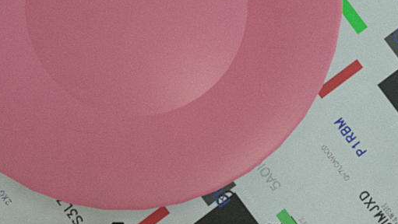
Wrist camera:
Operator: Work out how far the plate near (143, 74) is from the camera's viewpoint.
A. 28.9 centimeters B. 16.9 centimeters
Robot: B.
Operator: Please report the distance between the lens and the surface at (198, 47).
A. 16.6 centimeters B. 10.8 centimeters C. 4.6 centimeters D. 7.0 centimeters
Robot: A.
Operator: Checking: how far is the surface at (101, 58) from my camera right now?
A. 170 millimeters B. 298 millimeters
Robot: A.
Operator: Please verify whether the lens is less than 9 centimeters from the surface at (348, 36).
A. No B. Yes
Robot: A.
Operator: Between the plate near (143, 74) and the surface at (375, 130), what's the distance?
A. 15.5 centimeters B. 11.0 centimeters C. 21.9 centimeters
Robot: A.
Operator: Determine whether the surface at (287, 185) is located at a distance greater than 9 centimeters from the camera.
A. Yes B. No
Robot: A.
